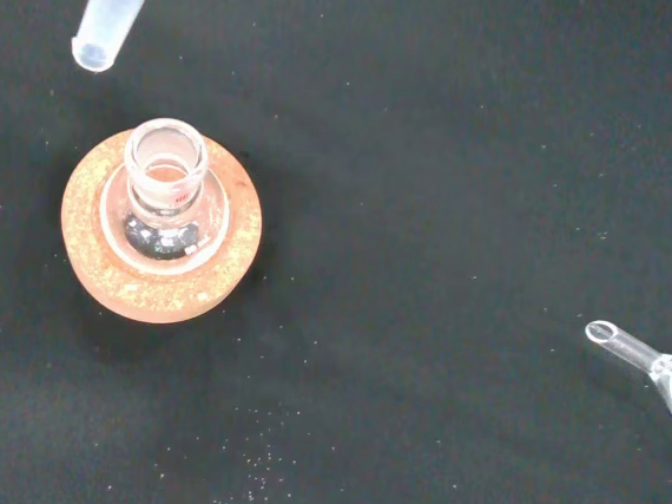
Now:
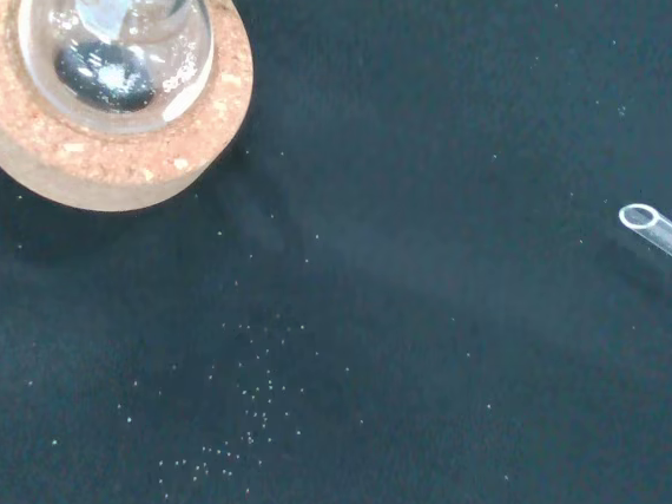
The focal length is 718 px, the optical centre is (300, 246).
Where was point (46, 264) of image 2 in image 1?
[113, 361]
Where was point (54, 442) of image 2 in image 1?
[109, 487]
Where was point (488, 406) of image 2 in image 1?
[454, 486]
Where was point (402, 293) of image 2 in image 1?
[384, 389]
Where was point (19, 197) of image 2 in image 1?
[99, 313]
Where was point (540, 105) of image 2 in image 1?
[521, 234]
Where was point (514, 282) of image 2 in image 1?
[485, 383]
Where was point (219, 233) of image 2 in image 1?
[239, 339]
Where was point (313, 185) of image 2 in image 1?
[315, 303]
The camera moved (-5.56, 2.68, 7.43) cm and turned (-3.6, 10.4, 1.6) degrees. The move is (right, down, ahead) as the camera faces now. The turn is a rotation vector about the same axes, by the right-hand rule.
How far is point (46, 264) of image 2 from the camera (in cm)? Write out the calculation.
Same point in image 1: (113, 361)
Lens distortion: small
Corrected for the turn = (113, 361) rotated by (3.6, -10.4, -1.6) degrees = (-29, 328)
Disparity in x = -29 - 46 = -75 px
Pixels from centre = -29 - 300 = -329 px
Depth = (focal length × move right - pixels from centre × move ahead) / disparity = (718 × (-5.56) - (-329) × 7.43) / (-75) = (-3992.08 - (-2444.47)) / (-75) = -1547.61 / (-75) = 20.6 cm
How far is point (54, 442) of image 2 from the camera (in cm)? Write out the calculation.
Same point in image 1: (109, 487)
Lens distortion: small
Corrected for the turn = (109, 487) rotated by (3.6, -10.4, -1.6) degrees = (-27, 459)
Disparity in x = -27 - 54 = -81 px
Pixels from centre = -27 - 300 = -327 px
Depth = (focal length × move right - pixels from centre × move ahead) / disparity = (718 × (-5.56) - (-327) × 7.43) / (-81) = (-3992.08 - (-2429.61)) / (-81) = -1562.47 / (-81) = 19.3 cm
